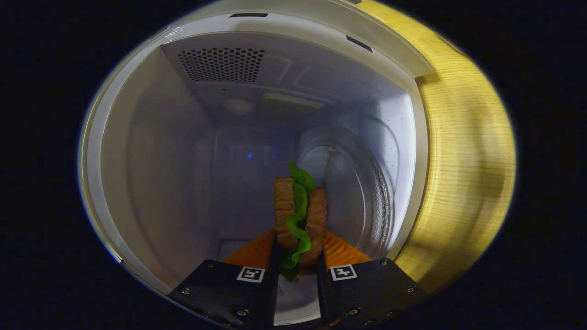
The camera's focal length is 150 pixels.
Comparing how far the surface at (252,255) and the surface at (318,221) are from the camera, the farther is the surface at (318,221).
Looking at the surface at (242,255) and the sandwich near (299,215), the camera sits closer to the surface at (242,255).
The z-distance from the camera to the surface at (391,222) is 89 millimetres.
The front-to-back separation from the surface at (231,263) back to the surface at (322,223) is 38 millimetres.
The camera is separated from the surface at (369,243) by 102 millimetres.
